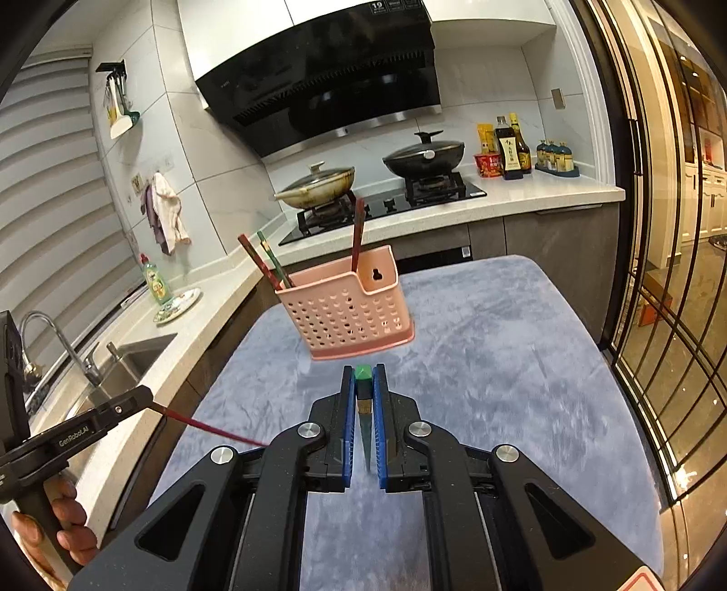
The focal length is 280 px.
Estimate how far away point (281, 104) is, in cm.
93.3
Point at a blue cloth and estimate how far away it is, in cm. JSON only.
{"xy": [500, 362], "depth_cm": 35.0}
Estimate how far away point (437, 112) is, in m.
1.020
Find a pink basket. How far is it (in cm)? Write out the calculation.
Location: (344, 313)
Opposite edges: (331, 261), (358, 354)
Span in the image = √((358 − 331)² + (354 − 261)²) = 97 px
Real span ≈ 15.9 cm
Depth = focal length × real span / span in the image = 280 × 15.9 / 97 = 45.9 cm
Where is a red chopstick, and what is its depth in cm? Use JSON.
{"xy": [243, 241], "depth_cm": 38.5}
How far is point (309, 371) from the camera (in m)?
0.468
